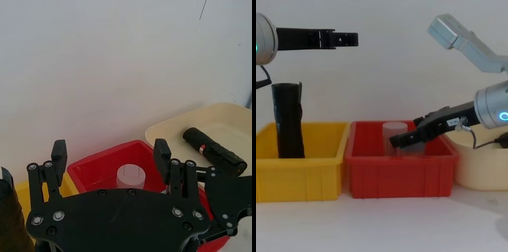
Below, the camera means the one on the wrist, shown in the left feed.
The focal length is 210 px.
(1) How wide does the garbage bag at (214, 151) measure? In cm, please. Roughly is fine. Leave out the unit.
Solution: 5
(2) Length of the garbage bag at (214, 151) (longest side)? In cm, please. Roughly is fine. Leave out the unit.
Solution: 17
(3) Give the depth of the garbage bag at (214, 151) relative to the camera. In cm, please. Roughly is fine. Leave out the unit.
Solution: 51
